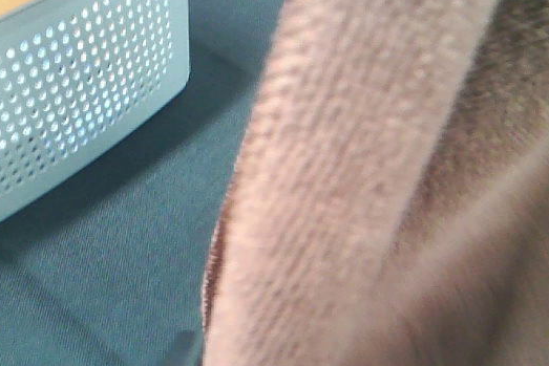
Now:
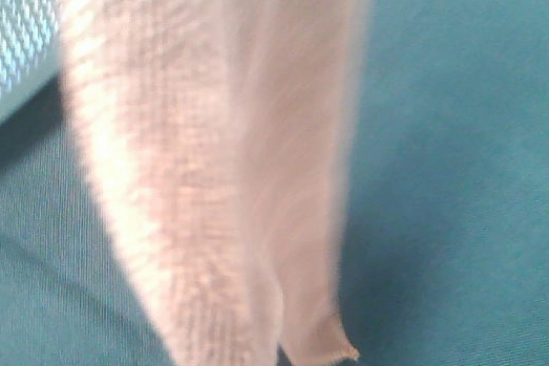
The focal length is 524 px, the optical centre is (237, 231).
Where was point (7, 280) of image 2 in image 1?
[46, 341]
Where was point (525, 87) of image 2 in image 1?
out of view
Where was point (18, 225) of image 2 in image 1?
[64, 286]
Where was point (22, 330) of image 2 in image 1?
out of view
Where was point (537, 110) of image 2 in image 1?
out of view
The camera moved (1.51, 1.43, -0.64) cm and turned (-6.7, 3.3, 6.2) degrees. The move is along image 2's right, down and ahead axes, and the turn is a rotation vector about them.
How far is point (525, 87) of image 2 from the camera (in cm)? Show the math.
Match in image 1: out of view, so can't triangulate
Depth ≈ 46.1 cm
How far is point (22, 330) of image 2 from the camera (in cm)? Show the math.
Match in image 1: out of view, so can't triangulate
Depth ≈ 36.7 cm
